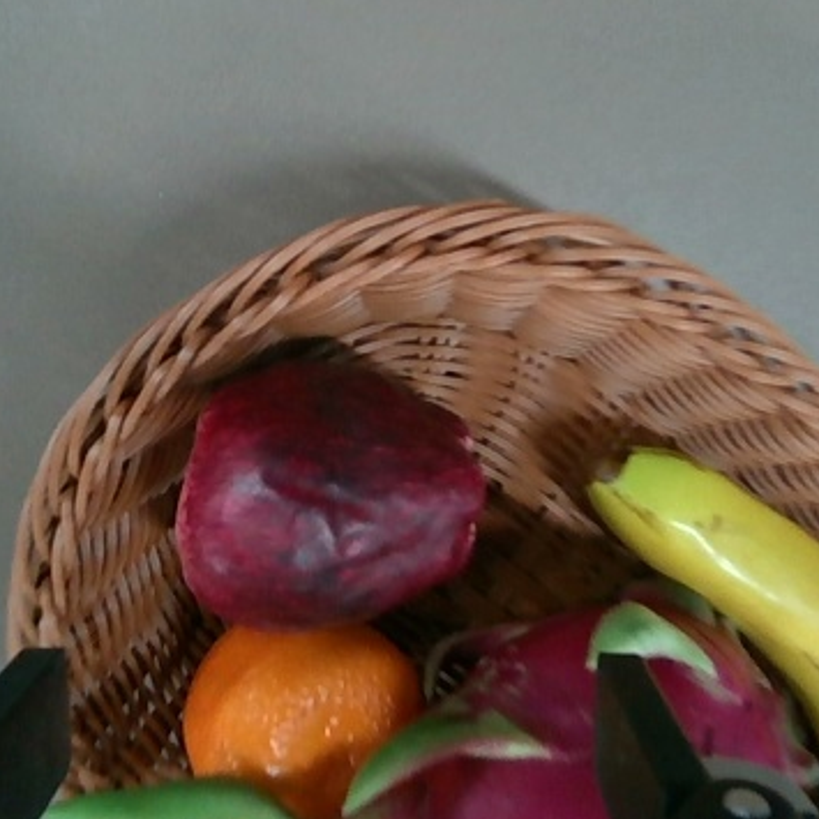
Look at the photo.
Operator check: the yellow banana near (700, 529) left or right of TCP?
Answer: Right
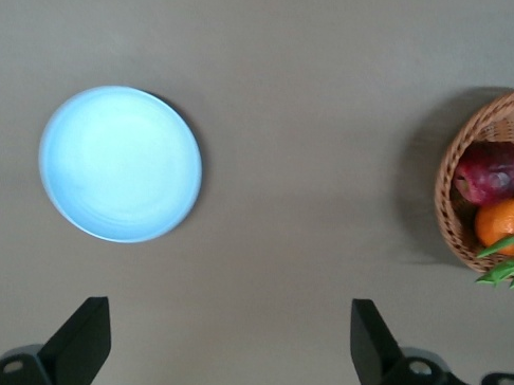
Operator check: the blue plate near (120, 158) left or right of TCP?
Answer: Left
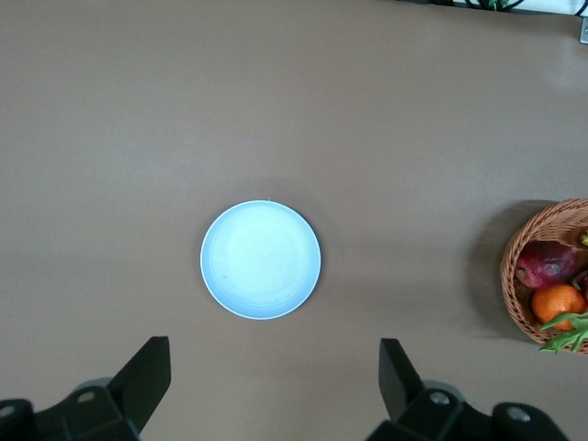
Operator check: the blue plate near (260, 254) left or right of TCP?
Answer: Left
